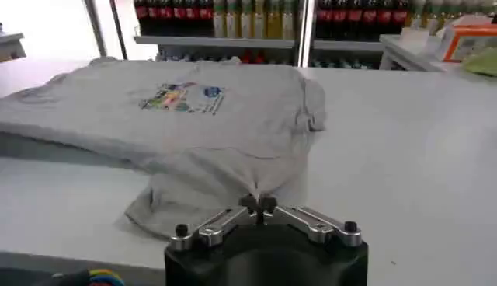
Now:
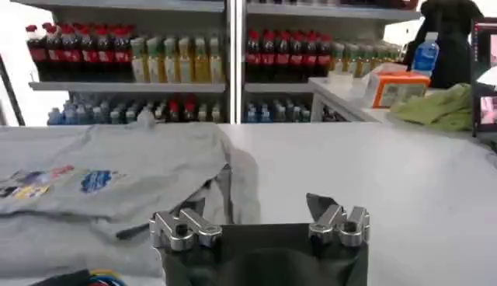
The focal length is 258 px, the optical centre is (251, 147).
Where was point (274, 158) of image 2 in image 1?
[341, 90]
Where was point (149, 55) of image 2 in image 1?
[228, 12]
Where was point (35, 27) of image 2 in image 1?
out of view
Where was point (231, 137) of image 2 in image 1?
[305, 75]
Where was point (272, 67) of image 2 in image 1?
[343, 23]
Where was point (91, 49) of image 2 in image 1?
[181, 6]
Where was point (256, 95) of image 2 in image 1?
[324, 53]
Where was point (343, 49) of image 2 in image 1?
[424, 4]
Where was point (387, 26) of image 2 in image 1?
out of view
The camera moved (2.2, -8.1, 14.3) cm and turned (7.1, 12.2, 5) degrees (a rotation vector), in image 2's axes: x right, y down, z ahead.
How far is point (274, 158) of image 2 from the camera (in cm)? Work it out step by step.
Same point in image 1: (341, 90)
Lens distortion: small
Corrected for the turn = (341, 90) rotated by (-7.1, -12.2, -5) degrees = (278, 120)
Disparity in y = 120 - 158 = -38 px
Pixels from centre = 120 - 147 = -27 px
Depth = (focal length · move down - pixels from centre · move ahead) / disparity = (258 · (-8.1) - (-27) · 14.3) / (-38) = (-2089.8 - (-386.1)) / (-38) = -1703.7 / (-38) = 44.8 cm
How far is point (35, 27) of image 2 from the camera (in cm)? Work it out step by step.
Same point in image 1: out of view, so can't triangulate
Depth by eye ≈ 114.3 cm
